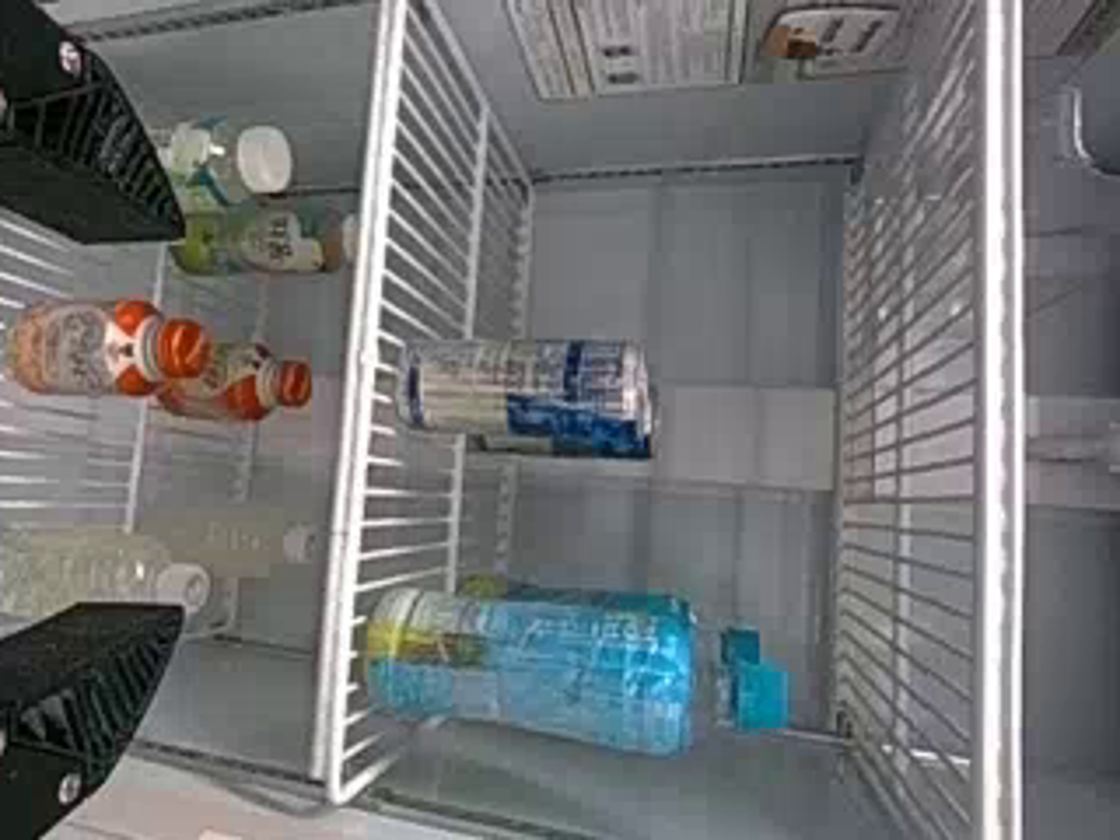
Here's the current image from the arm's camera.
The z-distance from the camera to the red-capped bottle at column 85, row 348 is 47.5 cm.
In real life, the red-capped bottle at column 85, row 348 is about 13.2 cm long.
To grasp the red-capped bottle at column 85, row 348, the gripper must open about 5.8 cm.
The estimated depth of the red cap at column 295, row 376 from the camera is 62.0 cm.
